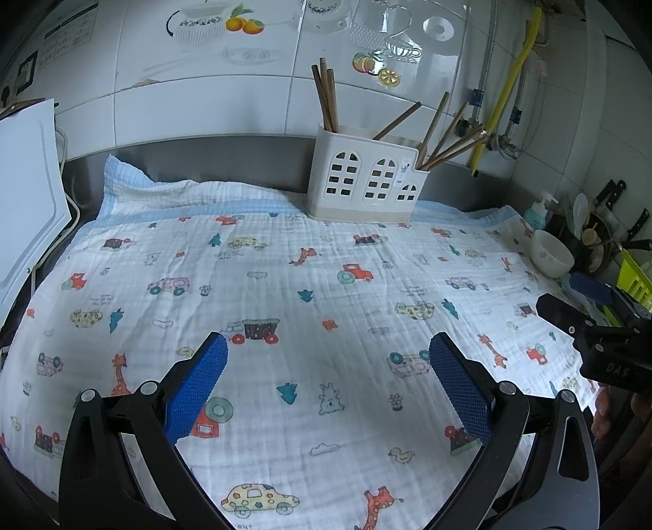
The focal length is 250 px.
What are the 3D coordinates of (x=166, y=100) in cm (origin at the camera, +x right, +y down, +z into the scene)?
(-27.1, -27.4, 28.9)

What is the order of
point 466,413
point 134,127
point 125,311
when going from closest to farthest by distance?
1. point 466,413
2. point 125,311
3. point 134,127

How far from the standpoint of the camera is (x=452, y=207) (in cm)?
55.8

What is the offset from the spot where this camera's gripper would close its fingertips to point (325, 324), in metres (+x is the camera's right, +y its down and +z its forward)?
(-0.002, 0.024, 0.105)

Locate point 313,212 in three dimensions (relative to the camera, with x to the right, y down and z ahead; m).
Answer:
(-0.022, -0.081, 0.391)

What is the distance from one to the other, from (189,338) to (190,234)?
6.89 inches

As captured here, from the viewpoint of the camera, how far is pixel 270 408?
16.3 cm

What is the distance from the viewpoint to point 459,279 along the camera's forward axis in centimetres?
33.2

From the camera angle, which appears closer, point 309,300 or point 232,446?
point 232,446

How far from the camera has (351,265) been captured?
0.32 metres

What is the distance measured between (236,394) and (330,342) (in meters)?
0.10

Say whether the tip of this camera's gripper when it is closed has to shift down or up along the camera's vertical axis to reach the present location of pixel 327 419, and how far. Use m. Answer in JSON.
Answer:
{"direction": "down", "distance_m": 0.083}

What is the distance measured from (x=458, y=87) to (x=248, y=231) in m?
0.52

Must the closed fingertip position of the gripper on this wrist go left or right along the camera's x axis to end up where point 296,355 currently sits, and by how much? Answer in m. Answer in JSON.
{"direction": "left", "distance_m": 0.027}

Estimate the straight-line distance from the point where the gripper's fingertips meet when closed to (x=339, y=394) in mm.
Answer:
87

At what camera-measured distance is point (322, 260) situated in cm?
31.5

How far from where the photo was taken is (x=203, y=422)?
0.14 meters

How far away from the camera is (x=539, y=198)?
49.3 cm

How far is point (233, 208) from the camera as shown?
377mm

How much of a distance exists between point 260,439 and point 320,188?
1.067 ft

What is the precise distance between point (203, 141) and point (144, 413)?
1.362 ft

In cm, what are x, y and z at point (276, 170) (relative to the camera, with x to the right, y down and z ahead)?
(-9.1, -16.3, 41.2)

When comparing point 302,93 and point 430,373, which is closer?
point 430,373

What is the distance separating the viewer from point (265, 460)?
5.08 inches

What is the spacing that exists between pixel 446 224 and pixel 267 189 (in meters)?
0.36

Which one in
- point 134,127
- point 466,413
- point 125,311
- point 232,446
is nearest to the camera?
point 466,413

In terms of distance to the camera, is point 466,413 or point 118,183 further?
point 118,183
